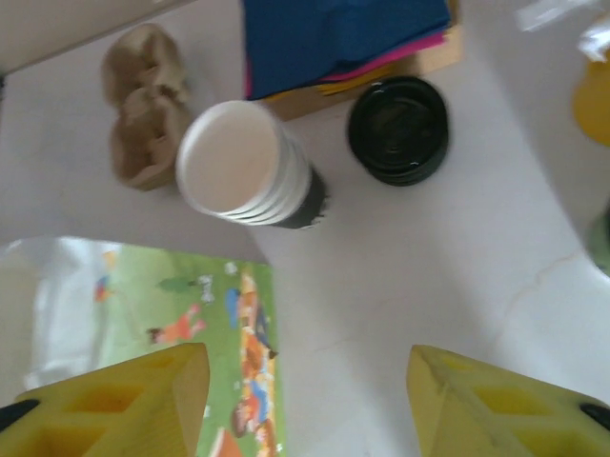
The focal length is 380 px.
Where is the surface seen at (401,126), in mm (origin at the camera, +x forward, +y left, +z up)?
(341, -90, 93)

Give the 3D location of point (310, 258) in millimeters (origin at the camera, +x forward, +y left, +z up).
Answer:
(408, -8, -33)

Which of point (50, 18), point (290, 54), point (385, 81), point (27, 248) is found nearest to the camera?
point (27, 248)

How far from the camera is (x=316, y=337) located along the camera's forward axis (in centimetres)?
39.2

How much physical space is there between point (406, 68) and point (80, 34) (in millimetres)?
584

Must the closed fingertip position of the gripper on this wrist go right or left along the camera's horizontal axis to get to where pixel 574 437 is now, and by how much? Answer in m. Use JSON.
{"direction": "right", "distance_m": 0.041}

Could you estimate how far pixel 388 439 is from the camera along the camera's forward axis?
34.8 cm

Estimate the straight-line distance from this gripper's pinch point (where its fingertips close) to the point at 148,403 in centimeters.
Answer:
4.1

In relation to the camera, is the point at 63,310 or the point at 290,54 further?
the point at 290,54

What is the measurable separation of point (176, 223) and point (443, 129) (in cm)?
34.1

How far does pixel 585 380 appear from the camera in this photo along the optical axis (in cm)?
29.8

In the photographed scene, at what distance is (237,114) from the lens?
11.09 inches

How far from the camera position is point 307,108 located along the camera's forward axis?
420 mm

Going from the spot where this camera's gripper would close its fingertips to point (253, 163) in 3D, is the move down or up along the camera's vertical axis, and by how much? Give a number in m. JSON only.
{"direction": "up", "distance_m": 0.080}

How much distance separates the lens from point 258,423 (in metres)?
0.35

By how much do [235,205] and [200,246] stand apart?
21.9 centimetres

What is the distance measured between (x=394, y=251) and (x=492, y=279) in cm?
9.1

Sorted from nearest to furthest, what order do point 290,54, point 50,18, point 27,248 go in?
1. point 27,248
2. point 290,54
3. point 50,18

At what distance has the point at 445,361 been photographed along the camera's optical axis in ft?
0.27

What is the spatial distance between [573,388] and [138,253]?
0.35 metres

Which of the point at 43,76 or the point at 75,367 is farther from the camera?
the point at 43,76

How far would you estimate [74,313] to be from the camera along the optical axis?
7.80 inches

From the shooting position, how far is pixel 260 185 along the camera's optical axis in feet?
0.86

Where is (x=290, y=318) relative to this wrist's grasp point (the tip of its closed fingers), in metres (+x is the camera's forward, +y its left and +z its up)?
(0.312, 0.015, -0.064)

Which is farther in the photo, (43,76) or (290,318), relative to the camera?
(43,76)

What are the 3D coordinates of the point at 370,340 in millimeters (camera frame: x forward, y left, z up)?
(369, -66, -111)

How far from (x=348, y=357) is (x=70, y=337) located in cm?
25.8
